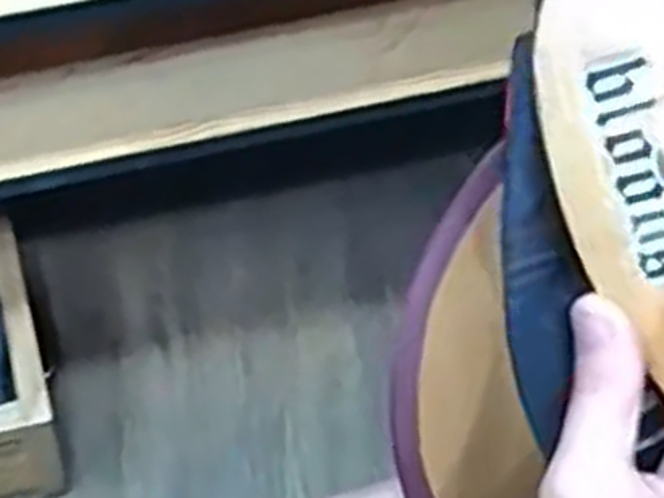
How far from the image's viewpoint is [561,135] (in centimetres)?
34.3

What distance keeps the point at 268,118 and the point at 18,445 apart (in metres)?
0.53

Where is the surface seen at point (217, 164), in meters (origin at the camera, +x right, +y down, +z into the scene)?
(-0.176, -0.128, 1.701)

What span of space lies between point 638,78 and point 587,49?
0.054 ft

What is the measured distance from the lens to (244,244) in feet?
5.82

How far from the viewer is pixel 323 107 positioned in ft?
3.84

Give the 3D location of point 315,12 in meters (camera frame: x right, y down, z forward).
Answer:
(-0.020, -0.236, 1.148)

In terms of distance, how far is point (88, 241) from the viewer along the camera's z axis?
66.30 inches

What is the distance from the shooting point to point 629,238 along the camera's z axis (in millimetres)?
350

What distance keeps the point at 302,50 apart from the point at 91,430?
717 millimetres

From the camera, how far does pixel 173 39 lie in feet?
3.68

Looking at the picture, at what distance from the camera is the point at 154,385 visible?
1.62 metres

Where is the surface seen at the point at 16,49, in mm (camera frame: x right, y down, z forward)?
(-307, -195, 1071)

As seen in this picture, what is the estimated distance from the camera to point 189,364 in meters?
1.63

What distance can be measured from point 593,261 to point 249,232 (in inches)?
56.19

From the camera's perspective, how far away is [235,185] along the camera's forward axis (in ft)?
5.66
